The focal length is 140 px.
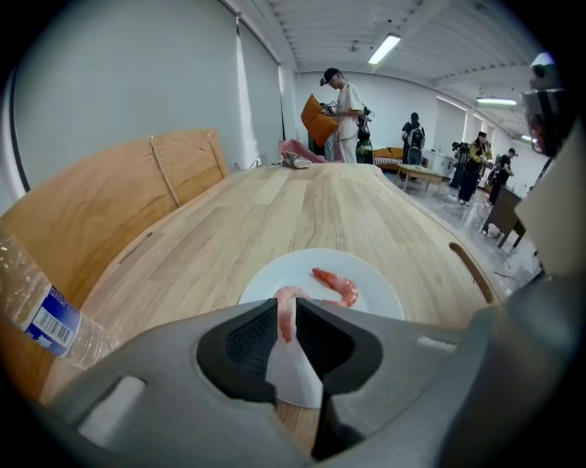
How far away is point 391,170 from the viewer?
302.5 cm

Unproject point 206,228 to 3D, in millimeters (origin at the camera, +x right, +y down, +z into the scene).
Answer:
(-180, -7, 262)

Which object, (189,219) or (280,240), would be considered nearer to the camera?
(280,240)

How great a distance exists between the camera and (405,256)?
15.7 centimetres

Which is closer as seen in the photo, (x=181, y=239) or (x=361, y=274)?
(x=361, y=274)

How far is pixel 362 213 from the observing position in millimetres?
252

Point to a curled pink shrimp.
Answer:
(285, 306)

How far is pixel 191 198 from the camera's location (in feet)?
1.61

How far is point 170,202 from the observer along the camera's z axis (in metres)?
0.40

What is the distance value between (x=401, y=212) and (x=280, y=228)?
9.89 inches

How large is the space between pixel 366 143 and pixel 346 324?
1.92 meters

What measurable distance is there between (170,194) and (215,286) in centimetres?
46.4

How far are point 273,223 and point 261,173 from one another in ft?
1.56

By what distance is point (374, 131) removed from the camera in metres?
3.03

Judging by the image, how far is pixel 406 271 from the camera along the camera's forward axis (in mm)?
139

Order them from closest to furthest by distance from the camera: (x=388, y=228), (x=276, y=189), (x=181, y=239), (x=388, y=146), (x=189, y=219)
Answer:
(x=388, y=228) < (x=181, y=239) < (x=189, y=219) < (x=276, y=189) < (x=388, y=146)

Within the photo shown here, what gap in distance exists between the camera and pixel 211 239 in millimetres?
229

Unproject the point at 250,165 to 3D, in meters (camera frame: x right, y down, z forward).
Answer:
(-0.488, -0.777, 1.481)
